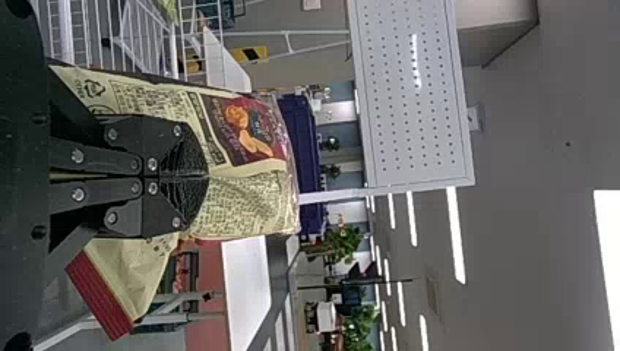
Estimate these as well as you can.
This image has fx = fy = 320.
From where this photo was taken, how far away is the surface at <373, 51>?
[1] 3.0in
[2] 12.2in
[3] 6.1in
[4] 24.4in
[4]
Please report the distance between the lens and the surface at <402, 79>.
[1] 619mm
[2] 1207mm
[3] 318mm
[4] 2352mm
[1]
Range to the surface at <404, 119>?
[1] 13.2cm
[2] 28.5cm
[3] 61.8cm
[3]
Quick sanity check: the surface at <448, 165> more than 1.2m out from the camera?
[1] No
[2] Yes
[1]
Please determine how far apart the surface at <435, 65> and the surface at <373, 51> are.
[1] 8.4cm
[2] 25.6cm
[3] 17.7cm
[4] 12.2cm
[4]
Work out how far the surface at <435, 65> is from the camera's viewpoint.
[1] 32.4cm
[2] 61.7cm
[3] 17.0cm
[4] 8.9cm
[2]
